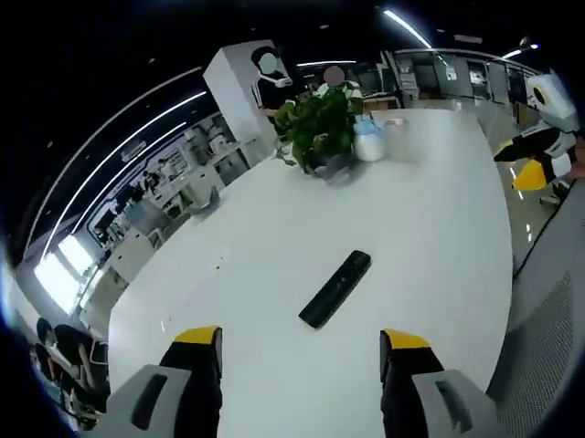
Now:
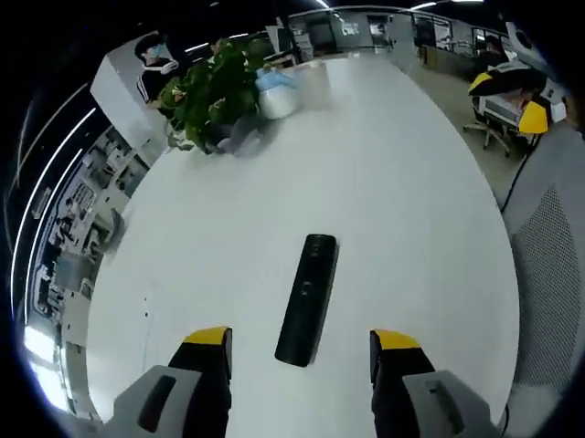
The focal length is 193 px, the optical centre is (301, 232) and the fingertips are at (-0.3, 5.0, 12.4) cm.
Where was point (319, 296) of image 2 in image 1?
[345, 288]
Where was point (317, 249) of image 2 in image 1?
[359, 260]
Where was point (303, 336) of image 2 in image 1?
[325, 308]
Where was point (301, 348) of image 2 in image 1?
[320, 314]
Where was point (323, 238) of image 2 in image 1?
[363, 255]
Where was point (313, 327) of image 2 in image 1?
[333, 304]
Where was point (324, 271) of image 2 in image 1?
[355, 275]
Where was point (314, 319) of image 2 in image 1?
[336, 300]
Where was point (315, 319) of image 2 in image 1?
[337, 300]
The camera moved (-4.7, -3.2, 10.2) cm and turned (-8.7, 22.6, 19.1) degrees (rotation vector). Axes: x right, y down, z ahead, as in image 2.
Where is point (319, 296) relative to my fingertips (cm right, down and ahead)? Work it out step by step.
Match in image 1: (345, 288)
Lens distortion: small
With the camera's turn undone = (345, 288) rotated by (8.7, -22.6, -19.1) degrees = (279, 252)
Parallax in y = 252 - 296 = -44 px
Pixels from centre = 252 - 232 = 20 px
Depth = (focal length * move down - pixels from centre * move ahead) / parallax = (193 * (-3.2) - 20 * 10.2) / (-44) = (-617.6 - 204) / (-44) = -821.6 / (-44) = 18.7 cm
Right of the camera ~ 1.8 cm
Down from the camera ~ 6.4 cm
Offset = (right, down, depth) - fingertips = (1.8, 6.4, 18.7) - (-0.3, 5.0, 12.4) = (2.1, 1.4, 6.3) cm
Between the fingers? no
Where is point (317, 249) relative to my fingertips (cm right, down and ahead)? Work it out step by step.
Match in image 1: (359, 260)
Lens distortion: too large to triangulate
Depth ~ 21.7 cm
Right of the camera = (x - centre x) * depth / focal length = (317 - 301) * 21.7 / 193 = 1.8 cm
Down from the camera = (y - centre y) * depth / focal length = (249 - 232) * 21.7 / 193 = 1.9 cm
Offset = (right, down, depth) - fingertips = (1.8, 1.9, 21.7) - (-0.3, 5.0, 12.4) = (2.1, -3.1, 9.3) cm
Between the fingers? no
